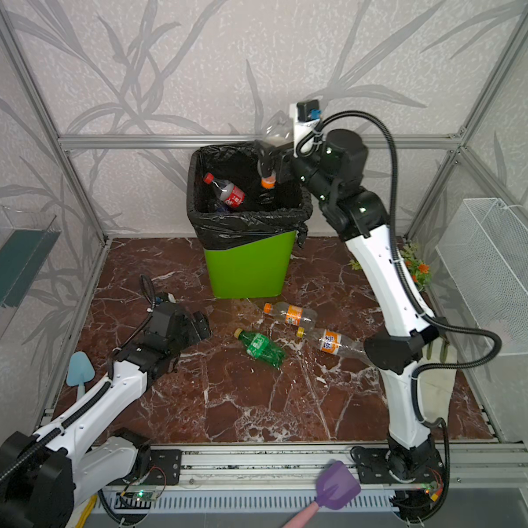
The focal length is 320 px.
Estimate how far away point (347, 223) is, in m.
0.526
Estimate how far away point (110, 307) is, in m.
1.059
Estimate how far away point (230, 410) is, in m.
0.839
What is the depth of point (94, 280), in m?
1.135
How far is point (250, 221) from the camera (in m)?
0.752
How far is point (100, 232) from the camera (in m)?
1.253
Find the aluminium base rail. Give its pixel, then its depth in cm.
(200, 477), 74.0 cm
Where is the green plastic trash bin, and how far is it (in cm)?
(258, 269), 95.7 cm
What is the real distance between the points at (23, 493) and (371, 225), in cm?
61.5
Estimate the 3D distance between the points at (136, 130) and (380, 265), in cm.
80.4
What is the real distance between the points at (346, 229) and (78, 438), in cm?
50.5
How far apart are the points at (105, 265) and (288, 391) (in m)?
0.757
